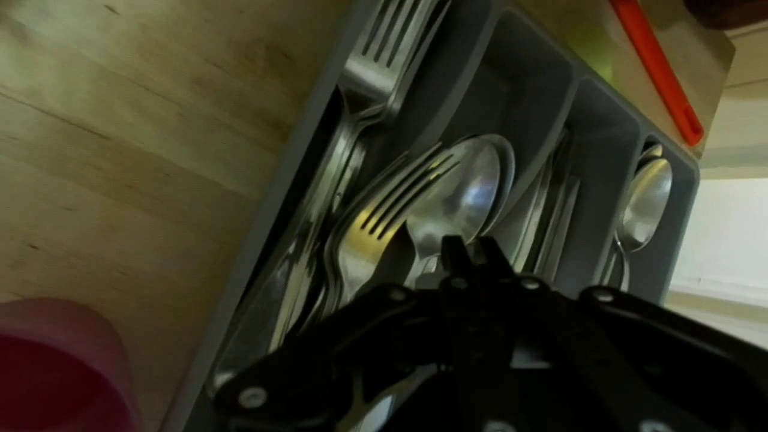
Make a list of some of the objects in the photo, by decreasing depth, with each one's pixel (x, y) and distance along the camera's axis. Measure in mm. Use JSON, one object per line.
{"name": "red utensil handle", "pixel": [687, 118], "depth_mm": 354}
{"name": "silver spoon", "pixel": [650, 190], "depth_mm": 274}
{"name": "silver spoon", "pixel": [654, 151], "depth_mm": 274}
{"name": "silver knife", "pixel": [548, 272], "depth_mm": 264}
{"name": "gray cutlery tray", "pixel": [489, 68], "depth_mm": 257}
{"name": "silver spoon", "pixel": [501, 206], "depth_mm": 230}
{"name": "silver spoon", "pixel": [461, 203], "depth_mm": 222}
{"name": "silver fork", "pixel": [364, 240], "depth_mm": 203}
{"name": "silver fork", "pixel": [374, 71], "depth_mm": 197}

